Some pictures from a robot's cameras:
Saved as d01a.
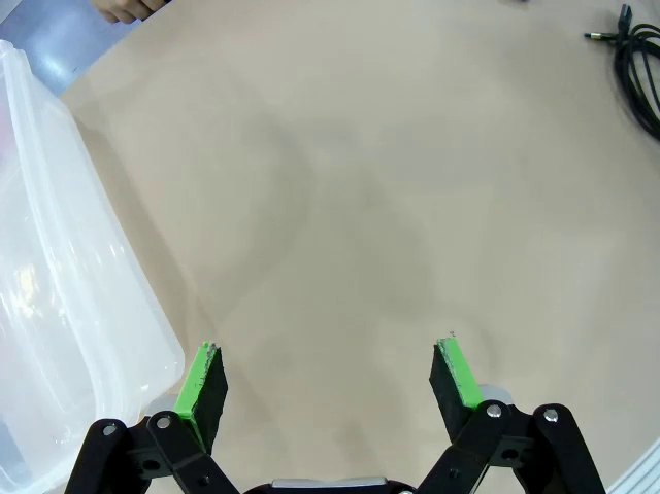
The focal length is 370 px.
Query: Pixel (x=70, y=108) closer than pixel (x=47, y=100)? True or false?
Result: false
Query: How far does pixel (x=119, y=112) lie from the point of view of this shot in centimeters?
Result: 28.1 centimeters
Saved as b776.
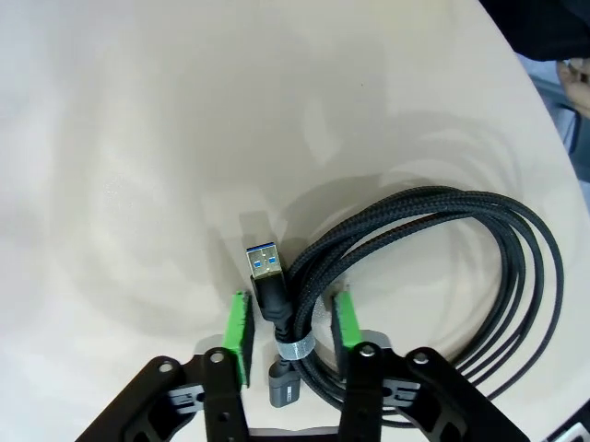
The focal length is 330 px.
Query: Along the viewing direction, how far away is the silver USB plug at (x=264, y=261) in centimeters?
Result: 13.1 centimeters
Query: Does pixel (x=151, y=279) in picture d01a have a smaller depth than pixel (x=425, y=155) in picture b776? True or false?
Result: false
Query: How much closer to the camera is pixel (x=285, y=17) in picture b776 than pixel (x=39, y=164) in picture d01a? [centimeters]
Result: 6.3 centimeters
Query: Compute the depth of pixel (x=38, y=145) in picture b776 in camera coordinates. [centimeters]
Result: 10.7 centimeters
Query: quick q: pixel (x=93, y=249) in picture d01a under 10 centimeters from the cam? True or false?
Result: false
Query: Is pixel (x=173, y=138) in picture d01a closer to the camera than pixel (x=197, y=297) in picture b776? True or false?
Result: false
